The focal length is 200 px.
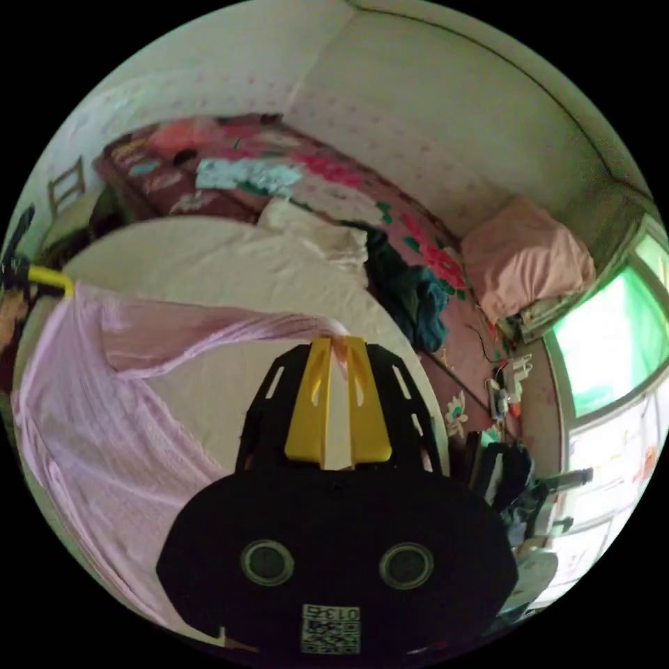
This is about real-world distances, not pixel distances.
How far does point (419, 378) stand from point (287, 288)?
0.341m

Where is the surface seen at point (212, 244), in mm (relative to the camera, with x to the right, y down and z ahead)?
(-257, -198, 332)

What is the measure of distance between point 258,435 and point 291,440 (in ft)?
0.049

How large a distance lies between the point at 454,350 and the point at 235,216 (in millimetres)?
832

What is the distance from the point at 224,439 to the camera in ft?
0.726

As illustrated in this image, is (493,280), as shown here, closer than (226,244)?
No

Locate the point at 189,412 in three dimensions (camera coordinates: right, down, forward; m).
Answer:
(-0.201, 0.100, 0.215)

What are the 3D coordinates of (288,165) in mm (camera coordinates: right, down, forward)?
(-241, -895, 756)

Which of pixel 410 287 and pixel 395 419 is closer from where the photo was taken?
pixel 395 419

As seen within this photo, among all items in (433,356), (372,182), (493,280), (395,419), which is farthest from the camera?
(372,182)

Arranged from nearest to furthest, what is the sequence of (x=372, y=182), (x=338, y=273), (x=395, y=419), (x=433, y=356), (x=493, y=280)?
(x=395, y=419), (x=338, y=273), (x=433, y=356), (x=493, y=280), (x=372, y=182)

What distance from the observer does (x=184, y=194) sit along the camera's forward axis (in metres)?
0.411

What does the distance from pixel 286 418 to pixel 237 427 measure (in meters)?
0.223

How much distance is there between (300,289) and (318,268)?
0.266 ft

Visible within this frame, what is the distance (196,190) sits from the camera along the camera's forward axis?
17.15 inches

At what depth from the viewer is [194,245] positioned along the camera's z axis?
314 mm

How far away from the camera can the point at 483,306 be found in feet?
3.166

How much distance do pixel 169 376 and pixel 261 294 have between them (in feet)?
0.680

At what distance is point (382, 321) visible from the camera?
16.99 inches

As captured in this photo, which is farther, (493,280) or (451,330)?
(493,280)

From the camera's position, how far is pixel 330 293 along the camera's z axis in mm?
402

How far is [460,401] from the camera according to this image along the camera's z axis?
0.533 m

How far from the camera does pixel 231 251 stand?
0.344 m
